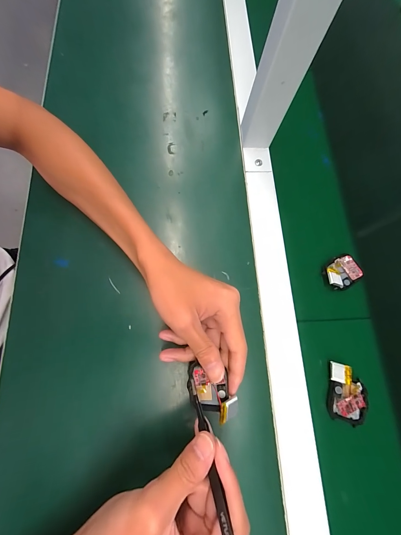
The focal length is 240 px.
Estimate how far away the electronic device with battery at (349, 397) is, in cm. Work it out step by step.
Edges: (349, 366), (346, 422)
Real size ~ 6.1 cm
Apparent size = sqrt((349 - 346)**2 + (422 - 366)**2) = 56 px
Distance from the camera = focal length * real size / apparent size = 240 * 6.1 / 56 = 26.1 cm
